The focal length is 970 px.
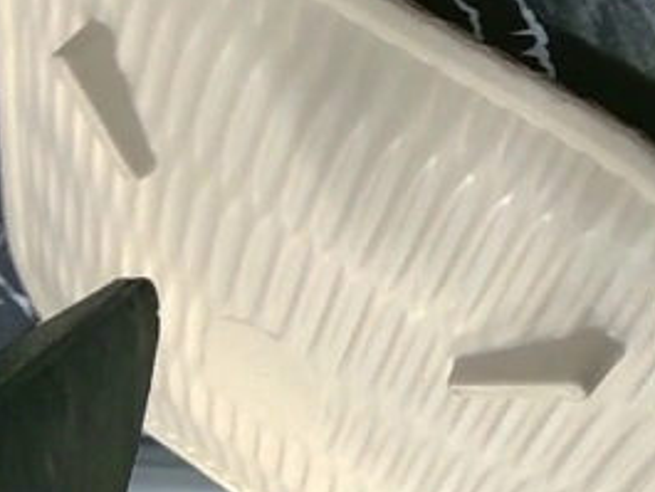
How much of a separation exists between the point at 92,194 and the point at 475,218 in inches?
4.05

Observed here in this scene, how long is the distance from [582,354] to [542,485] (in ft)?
0.152

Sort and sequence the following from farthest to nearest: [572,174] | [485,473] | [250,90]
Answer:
[485,473] > [250,90] > [572,174]

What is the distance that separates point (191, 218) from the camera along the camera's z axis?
0.708 feet

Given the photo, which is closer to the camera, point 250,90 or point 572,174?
point 572,174

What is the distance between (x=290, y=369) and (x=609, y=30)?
0.109 meters

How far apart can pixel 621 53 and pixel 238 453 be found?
167mm

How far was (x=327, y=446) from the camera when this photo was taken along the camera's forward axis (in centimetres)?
23.8

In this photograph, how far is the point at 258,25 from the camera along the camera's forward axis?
18.1 centimetres

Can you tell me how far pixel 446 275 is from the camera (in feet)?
0.606

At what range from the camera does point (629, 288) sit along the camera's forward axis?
16.7 cm

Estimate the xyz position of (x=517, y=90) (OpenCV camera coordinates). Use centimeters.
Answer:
(3.2, -2.6, 16.1)

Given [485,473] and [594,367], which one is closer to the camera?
[594,367]

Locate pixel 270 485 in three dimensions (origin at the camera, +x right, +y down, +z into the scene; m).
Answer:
(-0.015, 0.067, 0.281)

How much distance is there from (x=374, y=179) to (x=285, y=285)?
37 millimetres

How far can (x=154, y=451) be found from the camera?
0.362m

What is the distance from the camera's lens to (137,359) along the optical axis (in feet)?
0.469

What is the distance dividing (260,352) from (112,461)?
3.73 inches

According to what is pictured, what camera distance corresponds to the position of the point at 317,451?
24.2 centimetres

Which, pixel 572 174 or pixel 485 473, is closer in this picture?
pixel 572 174

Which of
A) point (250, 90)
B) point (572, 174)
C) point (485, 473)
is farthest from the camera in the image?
point (485, 473)

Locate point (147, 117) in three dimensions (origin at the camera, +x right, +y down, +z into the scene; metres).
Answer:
(-0.037, -0.027, 0.206)

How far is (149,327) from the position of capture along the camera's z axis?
0.152 meters
